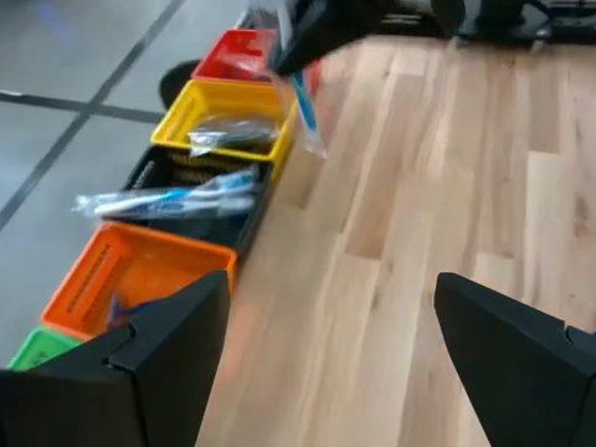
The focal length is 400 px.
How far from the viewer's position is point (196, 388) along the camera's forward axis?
3.21 inches

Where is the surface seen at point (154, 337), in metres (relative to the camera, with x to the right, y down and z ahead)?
(-0.025, 0.020, 0.069)

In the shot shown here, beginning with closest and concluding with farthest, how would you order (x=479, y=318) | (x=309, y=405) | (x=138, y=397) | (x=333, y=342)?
(x=138, y=397), (x=479, y=318), (x=309, y=405), (x=333, y=342)

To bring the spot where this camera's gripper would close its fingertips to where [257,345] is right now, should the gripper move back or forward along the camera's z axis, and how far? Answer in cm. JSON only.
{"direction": "forward", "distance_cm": 26.4}

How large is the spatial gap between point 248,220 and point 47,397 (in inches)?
13.91

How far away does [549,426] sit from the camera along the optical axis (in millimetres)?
66

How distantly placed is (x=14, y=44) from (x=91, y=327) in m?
2.913

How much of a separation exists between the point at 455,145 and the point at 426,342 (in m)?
0.239

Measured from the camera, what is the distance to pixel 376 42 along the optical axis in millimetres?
601

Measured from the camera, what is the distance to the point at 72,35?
2483 millimetres

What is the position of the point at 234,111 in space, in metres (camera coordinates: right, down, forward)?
(-0.084, -0.147, 0.529)

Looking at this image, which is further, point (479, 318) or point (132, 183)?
point (132, 183)

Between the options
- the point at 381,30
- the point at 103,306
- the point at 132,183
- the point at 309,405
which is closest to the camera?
the point at 309,405

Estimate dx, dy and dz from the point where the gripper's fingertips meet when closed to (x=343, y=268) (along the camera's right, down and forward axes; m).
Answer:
(0.035, 0.026, 0.296)

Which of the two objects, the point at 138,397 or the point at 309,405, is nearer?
the point at 138,397

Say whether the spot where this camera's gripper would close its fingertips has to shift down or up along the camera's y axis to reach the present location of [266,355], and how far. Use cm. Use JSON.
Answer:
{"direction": "down", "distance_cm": 10.1}

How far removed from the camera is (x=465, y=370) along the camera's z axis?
0.301 ft

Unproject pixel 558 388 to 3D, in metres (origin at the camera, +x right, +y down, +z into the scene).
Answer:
(0.042, 0.026, 0.063)

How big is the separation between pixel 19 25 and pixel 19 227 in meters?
1.793

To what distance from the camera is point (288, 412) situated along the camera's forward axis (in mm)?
339

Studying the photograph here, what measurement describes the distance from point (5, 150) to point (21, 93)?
0.449 m

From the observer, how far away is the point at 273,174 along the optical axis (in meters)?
0.457

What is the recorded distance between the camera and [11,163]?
6.181 ft

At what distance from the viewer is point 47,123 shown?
2.017 metres

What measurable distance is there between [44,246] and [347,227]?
5.113 ft

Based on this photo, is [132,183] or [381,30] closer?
[132,183]

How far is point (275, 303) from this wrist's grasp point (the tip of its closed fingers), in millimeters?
293
